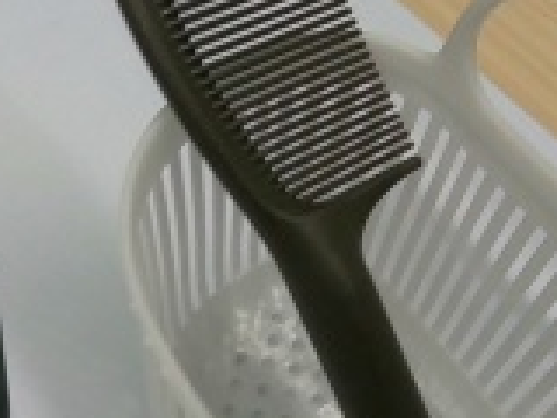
How much farther off is the point at <433, 235> than the comb at <304, 196>? Answer in mm. Answer in JSON.
Answer:
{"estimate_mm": 41}
Hey, which is nearer the camera, the point at <544, 297> or the point at <398, 252>? Answer in JSON.
Answer:
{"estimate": "point at <544, 297>"}
What depth does the camera see the point at <85, 294> at? Answer in mm. Answer in JSON.
Answer:
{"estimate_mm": 236}
What depth does the camera see the point at <189, 256> at? Answer in mm. Answer in JSON.
Answer:
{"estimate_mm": 198}
How far from the camera would you say the point at <15, 350> is? Answer in mm. Answer in JSON.
Answer:
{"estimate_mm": 223}
Taking 100 millimeters as the threshold, is the point at <221, 297> beyond it from the camera? Answer in JSON.
Answer:
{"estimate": true}
Quick check: how far is the comb at <304, 196> from the point at <398, 252>? Answer in mm. Answer in JSON.
Answer:
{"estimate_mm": 65}
